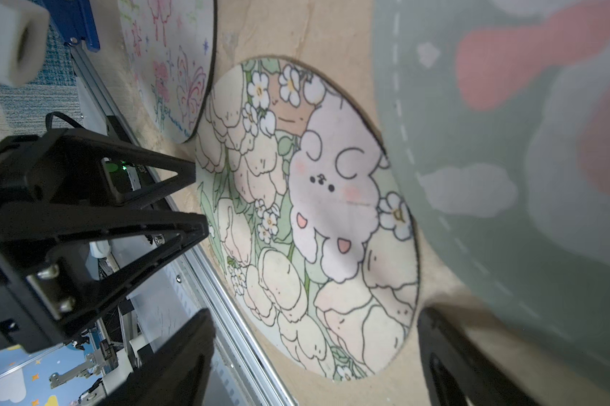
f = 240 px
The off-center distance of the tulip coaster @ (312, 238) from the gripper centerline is 0.3 cm to the left.
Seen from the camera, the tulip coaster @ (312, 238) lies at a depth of 13.3 cm.
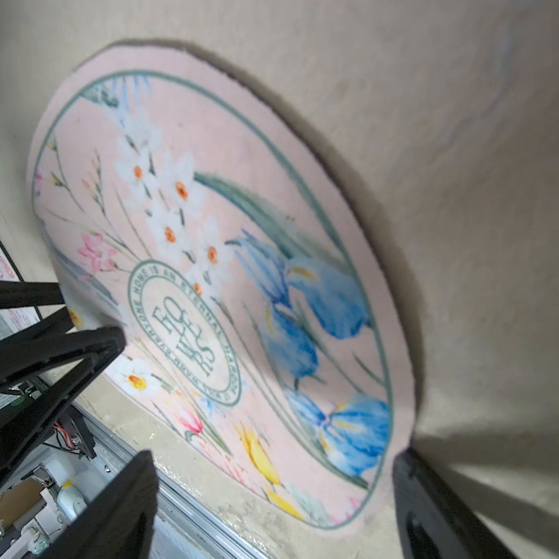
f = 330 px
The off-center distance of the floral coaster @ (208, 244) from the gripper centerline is 2.1 cm to the left.
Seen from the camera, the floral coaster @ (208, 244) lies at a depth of 9.9 cm.
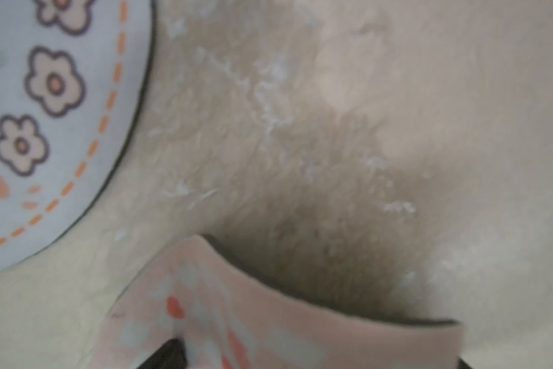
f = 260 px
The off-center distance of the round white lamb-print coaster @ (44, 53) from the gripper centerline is 7.9 cm to the left.
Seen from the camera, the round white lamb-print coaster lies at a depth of 7.8 cm.
